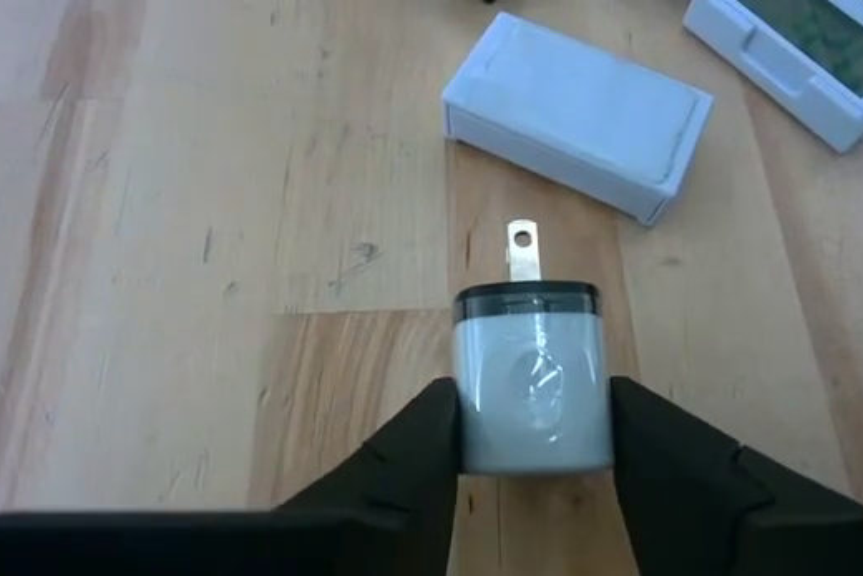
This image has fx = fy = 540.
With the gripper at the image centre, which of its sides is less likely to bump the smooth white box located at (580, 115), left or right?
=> left
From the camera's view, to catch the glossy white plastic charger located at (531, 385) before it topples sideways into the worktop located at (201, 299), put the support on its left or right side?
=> left
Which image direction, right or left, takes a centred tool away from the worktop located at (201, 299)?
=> right
